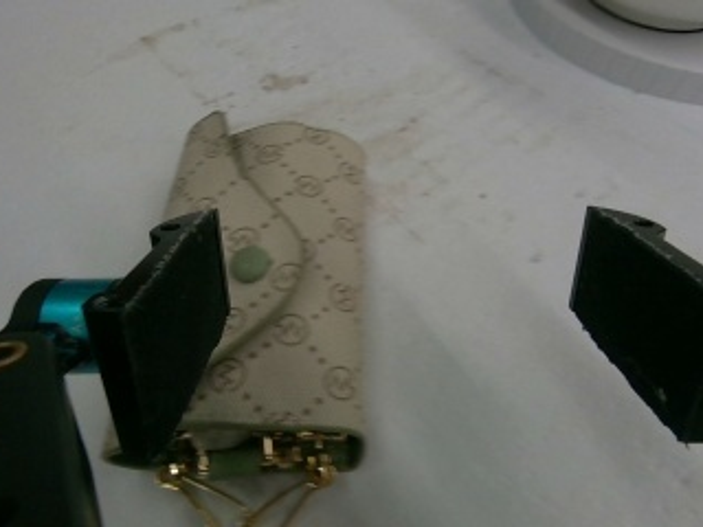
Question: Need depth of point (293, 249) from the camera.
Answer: Point (293, 249) sits about 12.4 cm away.

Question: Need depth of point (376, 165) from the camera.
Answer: Point (376, 165) sits about 18.6 cm away.

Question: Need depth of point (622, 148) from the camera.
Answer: Point (622, 148) sits about 19.5 cm away.

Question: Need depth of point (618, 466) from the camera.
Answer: Point (618, 466) sits about 12.6 cm away.

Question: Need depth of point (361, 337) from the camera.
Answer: Point (361, 337) sits about 13.0 cm away.

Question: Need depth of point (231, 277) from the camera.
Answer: Point (231, 277) sits about 12.1 cm away.

